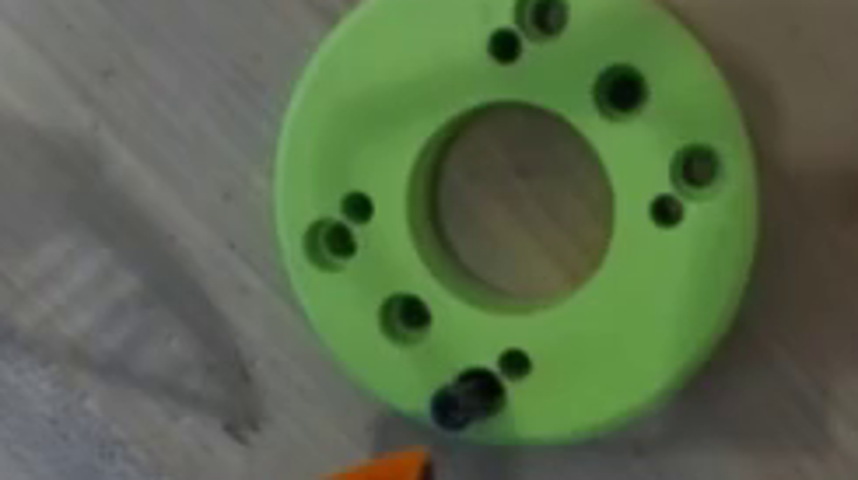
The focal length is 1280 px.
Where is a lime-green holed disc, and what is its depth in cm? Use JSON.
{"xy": [495, 29], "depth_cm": 22.5}
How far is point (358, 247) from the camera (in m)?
0.236
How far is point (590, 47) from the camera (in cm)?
22.3
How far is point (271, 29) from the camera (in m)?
0.245
